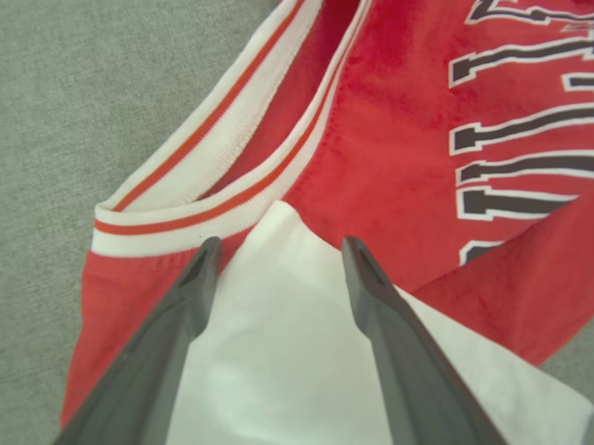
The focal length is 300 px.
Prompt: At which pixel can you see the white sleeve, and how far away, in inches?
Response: 268,339, 4.4 inches

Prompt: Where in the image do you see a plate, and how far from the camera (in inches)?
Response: The camera can't see the plate from here.

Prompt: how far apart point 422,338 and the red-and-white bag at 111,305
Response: I don't see the red-and-white bag anywhere in the frame.

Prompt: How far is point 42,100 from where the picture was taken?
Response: 4.4 inches

